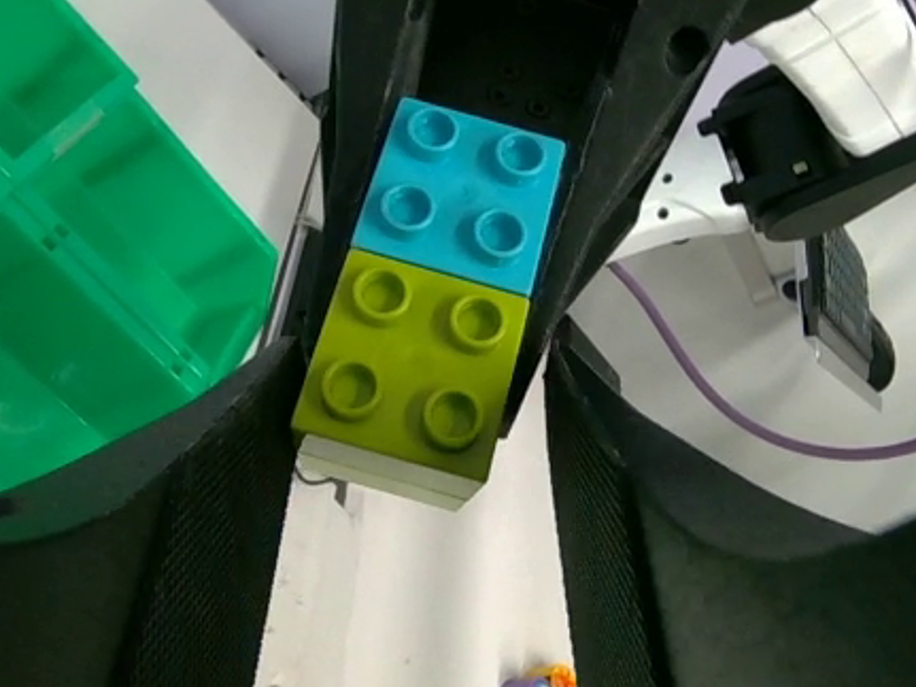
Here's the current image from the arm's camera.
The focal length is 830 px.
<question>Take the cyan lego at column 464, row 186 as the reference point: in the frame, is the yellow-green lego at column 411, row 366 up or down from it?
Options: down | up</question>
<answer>down</answer>
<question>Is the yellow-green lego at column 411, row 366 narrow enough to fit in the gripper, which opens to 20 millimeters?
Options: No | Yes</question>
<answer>No</answer>
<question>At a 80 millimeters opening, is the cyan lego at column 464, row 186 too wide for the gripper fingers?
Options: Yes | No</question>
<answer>No</answer>
